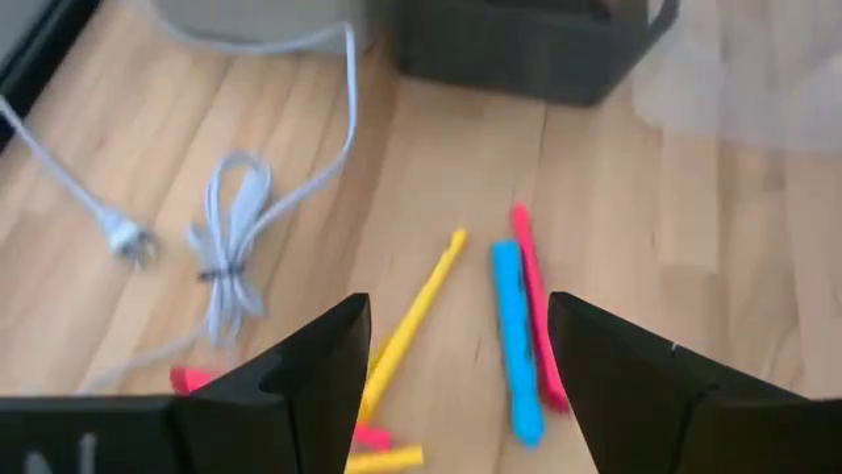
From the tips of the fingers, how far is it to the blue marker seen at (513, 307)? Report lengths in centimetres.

16.0 cm

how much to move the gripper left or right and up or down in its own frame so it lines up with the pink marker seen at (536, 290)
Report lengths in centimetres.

right 6.1 cm, then down 6.7 cm

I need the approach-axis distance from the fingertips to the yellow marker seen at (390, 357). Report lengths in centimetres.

12.1 cm

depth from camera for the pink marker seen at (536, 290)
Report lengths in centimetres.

27.2 cm

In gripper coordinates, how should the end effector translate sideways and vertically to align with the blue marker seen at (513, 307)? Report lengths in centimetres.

right 4.4 cm, then down 7.2 cm

